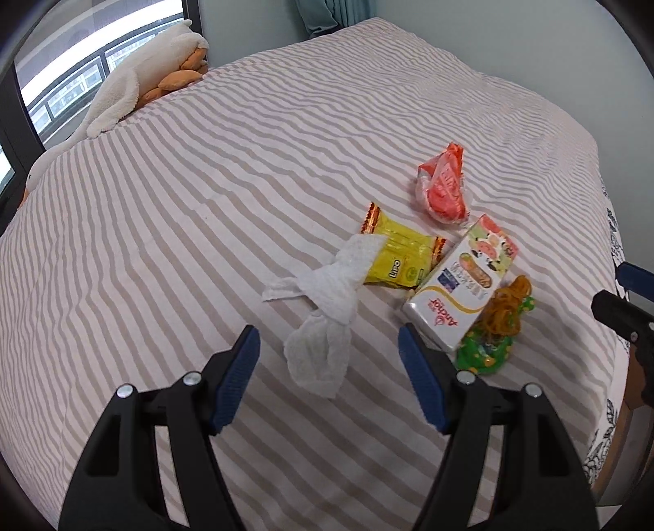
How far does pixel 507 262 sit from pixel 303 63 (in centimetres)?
65.4

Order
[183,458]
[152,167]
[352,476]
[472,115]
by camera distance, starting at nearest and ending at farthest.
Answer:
1. [183,458]
2. [352,476]
3. [152,167]
4. [472,115]

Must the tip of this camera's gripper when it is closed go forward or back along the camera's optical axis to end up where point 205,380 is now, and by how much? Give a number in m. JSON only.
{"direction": "back", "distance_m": 0.058}

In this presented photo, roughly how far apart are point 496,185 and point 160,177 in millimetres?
485

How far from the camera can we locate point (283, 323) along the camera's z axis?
0.188m

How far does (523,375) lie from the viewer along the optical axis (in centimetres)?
14.3

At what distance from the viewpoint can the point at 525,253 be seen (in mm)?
212

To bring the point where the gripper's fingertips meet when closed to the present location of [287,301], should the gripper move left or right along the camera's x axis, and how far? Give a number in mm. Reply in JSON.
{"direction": "left", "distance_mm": 33}

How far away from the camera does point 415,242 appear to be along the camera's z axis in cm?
20.0

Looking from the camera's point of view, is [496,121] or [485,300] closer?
[485,300]

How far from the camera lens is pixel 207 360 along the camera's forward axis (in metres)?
0.171

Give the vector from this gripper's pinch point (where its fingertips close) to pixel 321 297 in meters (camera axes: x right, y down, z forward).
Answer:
(-0.004, -0.013, 0.041)

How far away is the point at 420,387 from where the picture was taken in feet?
0.274

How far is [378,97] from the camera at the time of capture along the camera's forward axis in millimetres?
411

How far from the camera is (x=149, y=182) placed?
0.927ft

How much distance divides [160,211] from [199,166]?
0.086 metres

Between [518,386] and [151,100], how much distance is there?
0.900 meters

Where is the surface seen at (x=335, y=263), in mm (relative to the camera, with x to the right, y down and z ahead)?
(5, -1, 183)

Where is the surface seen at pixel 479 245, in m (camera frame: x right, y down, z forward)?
(0.126, -0.017, 0.182)

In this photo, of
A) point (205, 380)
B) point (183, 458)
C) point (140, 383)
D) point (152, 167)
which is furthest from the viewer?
point (152, 167)

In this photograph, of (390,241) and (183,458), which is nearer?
(183,458)

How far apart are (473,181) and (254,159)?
29.8cm

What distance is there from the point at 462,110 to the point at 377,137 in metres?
0.284

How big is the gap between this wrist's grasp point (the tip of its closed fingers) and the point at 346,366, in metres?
0.060

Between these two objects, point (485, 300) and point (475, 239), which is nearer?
point (485, 300)

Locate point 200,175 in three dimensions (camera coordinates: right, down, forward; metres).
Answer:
(-0.165, -0.116, 0.281)

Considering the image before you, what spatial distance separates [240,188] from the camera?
0.264 m
